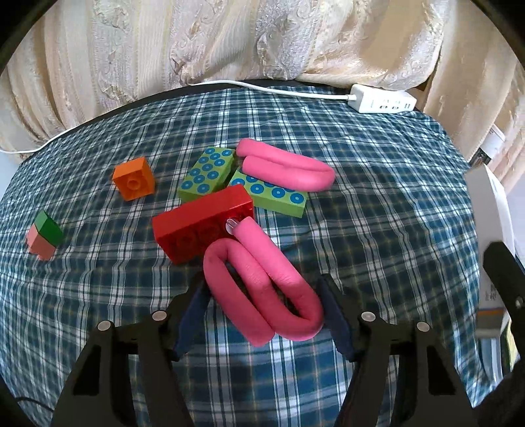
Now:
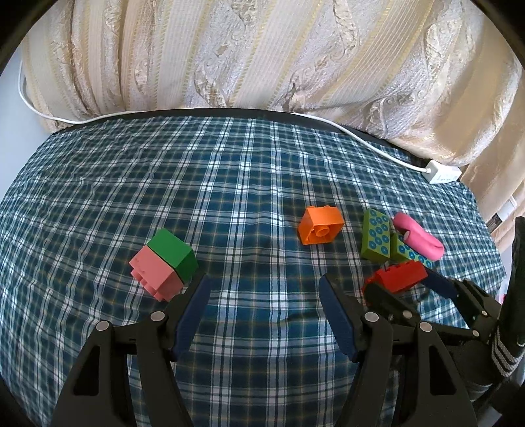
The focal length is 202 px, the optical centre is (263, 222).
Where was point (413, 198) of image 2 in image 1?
[316, 127]
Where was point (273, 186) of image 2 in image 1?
[126, 157]
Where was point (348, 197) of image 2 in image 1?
[201, 144]
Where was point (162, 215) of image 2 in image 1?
[58, 203]
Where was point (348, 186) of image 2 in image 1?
[208, 134]
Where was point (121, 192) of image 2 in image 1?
[45, 195]
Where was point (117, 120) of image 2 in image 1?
[58, 140]
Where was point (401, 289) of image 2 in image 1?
[184, 229]
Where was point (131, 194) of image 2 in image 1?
[49, 194]
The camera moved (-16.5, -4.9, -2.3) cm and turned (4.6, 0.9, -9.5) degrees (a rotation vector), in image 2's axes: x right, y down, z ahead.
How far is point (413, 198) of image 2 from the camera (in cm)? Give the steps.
In image 1: (316, 127)
Lens distortion: too large to triangulate
Depth by eye ~ 26.2 cm
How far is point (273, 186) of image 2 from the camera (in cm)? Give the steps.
In image 1: (126, 157)
Lens distortion: too large to triangulate
Depth by eye ~ 22.2 cm
